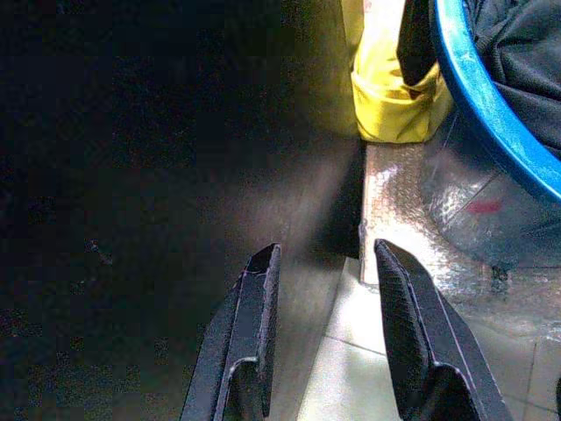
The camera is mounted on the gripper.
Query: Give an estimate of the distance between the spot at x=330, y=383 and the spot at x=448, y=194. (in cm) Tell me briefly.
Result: roughly 45.4 cm
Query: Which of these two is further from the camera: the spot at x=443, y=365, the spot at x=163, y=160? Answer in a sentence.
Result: The spot at x=163, y=160 is further away.
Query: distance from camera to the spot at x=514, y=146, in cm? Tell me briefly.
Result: Maybe 15.9 cm.
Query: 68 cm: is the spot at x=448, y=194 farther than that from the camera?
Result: No
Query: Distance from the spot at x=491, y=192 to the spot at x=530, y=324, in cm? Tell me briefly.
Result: Close to 26.6 cm.
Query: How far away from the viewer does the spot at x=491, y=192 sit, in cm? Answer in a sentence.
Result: I'd estimate 27.0 cm.
